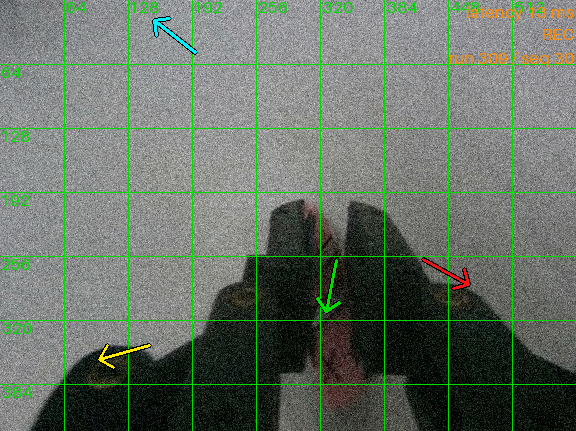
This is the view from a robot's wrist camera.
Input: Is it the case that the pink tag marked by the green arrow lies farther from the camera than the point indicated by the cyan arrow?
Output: nope
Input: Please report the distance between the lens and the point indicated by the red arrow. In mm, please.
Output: Estimated at 113 millimetres.
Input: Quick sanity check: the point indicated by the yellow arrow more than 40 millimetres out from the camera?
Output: yep
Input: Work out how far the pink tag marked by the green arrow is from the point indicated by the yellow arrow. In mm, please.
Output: Best guess: 50 millimetres.
